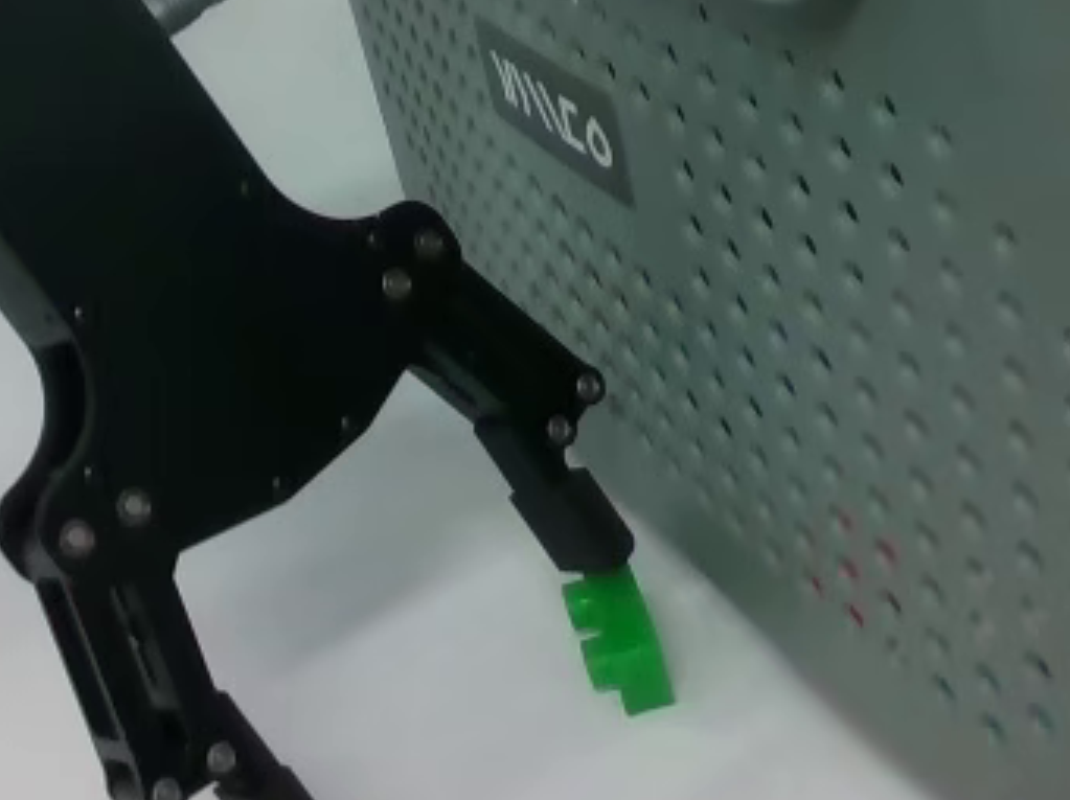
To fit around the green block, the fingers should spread 1.4 cm.
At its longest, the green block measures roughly 2.5 cm.
